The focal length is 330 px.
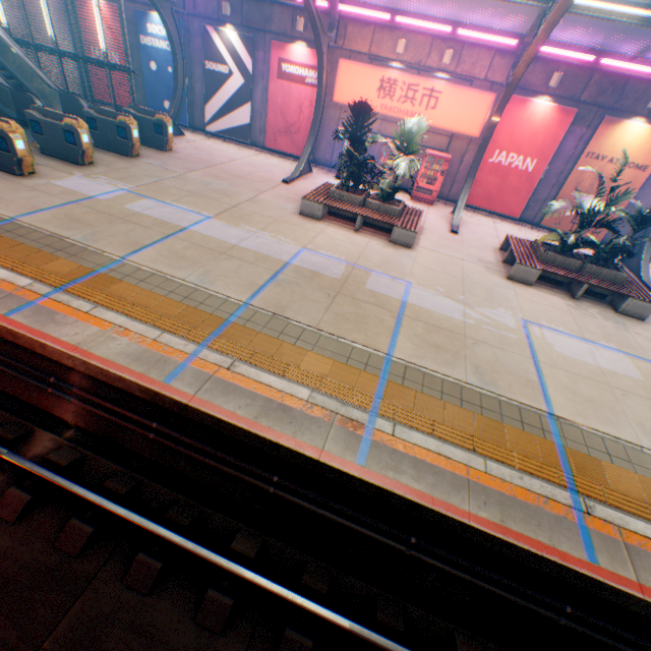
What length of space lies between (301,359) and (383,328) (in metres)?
2.09

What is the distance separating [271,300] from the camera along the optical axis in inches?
271

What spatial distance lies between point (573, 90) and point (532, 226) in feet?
17.0

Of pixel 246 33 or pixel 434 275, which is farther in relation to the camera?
pixel 246 33

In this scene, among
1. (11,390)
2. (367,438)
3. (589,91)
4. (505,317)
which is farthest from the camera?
(589,91)

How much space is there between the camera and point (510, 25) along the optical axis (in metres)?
12.0

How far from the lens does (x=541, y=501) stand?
4.43 meters

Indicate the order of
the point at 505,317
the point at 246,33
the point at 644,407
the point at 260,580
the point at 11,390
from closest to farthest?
the point at 260,580 → the point at 11,390 → the point at 644,407 → the point at 505,317 → the point at 246,33

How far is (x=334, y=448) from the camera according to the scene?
4.49m

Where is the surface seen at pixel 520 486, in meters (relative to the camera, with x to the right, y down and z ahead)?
(2.72, 2.25, 4.55)

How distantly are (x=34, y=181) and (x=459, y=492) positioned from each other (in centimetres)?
1293

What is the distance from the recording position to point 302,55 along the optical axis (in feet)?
47.2

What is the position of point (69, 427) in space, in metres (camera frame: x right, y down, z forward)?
(-4.29, 1.72, 5.46)

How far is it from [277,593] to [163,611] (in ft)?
4.38

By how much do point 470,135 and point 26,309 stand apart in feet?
52.7

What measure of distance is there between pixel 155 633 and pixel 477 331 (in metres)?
7.38

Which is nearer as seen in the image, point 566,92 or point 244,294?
point 244,294

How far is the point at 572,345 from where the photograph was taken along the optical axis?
25.3 feet

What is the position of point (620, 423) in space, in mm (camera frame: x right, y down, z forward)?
(5351, 1778, 5895)

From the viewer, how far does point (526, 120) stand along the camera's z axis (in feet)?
43.2

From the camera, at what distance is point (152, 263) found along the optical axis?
713 centimetres

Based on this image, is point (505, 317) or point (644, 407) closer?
point (644, 407)

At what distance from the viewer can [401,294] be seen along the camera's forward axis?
26.6 feet
